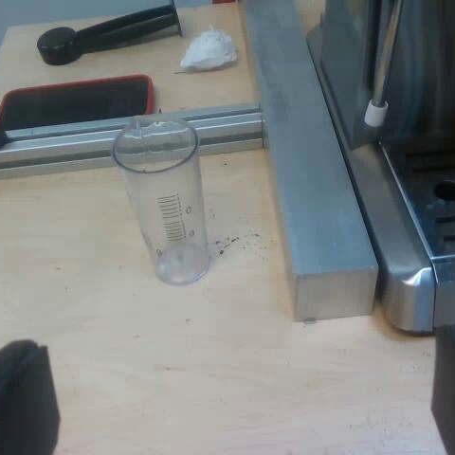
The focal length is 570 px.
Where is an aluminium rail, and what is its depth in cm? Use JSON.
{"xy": [55, 142], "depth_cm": 49.0}
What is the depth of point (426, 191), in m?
0.37
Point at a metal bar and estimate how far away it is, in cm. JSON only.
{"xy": [306, 161], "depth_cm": 41.1}
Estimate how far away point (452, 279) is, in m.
0.33
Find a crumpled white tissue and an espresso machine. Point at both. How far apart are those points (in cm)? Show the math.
Crumpled white tissue: at (209, 48), depth ≈ 57.8 cm
Espresso machine: at (428, 66), depth ≈ 37.1 cm
Gap in the image plane ≈ 16.6 cm
Depth gap = 57.8 - 37.1 = 20.7 cm
Straight-line distance = √(gap in the image plane² + depth gap²) = √(16.6² + 20.7²) = 26.5 cm
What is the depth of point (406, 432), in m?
0.33
